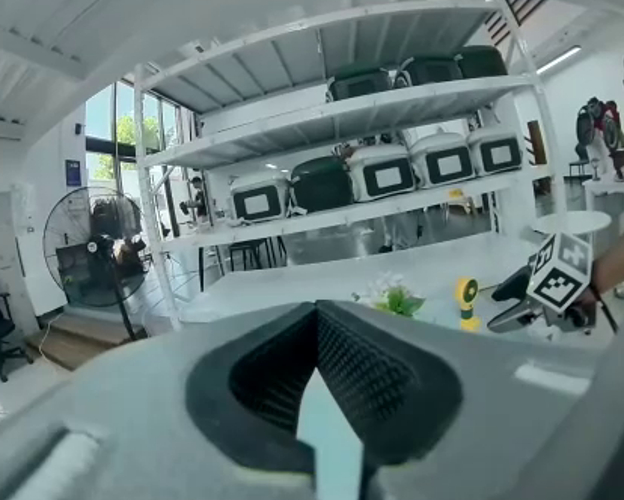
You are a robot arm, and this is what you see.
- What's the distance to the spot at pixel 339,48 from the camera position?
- Approximately 87.7 centimeters.
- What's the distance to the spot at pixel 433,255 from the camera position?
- Approximately 124.1 centimeters.
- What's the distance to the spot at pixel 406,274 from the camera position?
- Approximately 110.0 centimeters.
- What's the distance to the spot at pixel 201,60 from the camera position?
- Approximately 72.6 centimeters.
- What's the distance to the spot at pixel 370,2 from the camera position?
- Approximately 157.8 centimeters.
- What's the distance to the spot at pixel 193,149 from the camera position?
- Approximately 84.4 centimeters.
